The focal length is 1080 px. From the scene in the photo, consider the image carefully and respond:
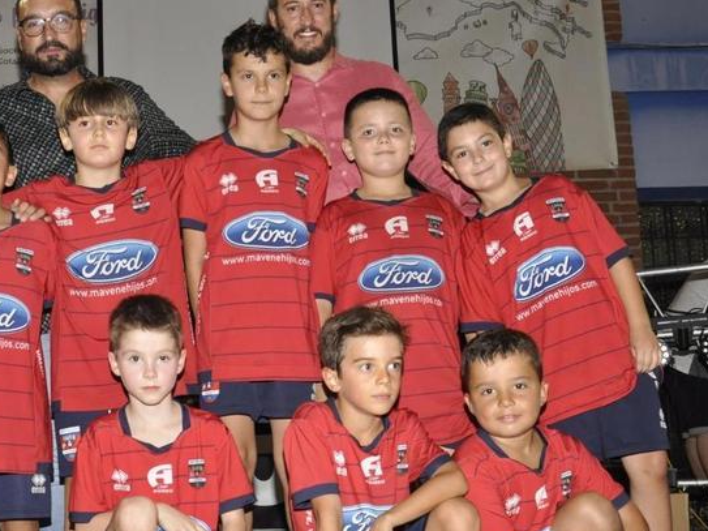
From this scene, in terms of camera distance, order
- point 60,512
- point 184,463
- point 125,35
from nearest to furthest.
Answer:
point 184,463 < point 60,512 < point 125,35

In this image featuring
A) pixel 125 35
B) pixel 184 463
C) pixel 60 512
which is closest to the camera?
pixel 184 463

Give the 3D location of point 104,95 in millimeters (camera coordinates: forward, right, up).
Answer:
(3450, -803, 547)

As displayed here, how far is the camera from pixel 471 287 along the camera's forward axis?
3.50 m

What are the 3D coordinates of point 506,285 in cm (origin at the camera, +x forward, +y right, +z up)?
(344, 48, -6)

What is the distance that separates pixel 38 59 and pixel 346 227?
1.29m

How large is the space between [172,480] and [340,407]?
0.51m

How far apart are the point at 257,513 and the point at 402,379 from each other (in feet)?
9.37

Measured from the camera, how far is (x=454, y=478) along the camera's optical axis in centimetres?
297

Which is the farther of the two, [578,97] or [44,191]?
[578,97]

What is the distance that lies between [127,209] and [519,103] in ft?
14.5

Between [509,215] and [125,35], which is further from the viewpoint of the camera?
[125,35]

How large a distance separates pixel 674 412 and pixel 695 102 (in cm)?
273

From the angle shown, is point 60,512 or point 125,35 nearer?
point 60,512

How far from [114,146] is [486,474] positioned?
153cm

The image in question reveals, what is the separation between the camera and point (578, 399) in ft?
10.8

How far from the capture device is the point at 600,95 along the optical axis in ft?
24.2

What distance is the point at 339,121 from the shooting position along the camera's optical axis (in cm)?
397

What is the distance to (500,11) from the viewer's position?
24.1ft

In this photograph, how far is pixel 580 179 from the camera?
24.4 feet

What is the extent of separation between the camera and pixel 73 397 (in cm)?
324

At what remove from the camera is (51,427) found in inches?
133

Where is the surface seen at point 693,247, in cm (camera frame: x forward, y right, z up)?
(804, 248, 13)
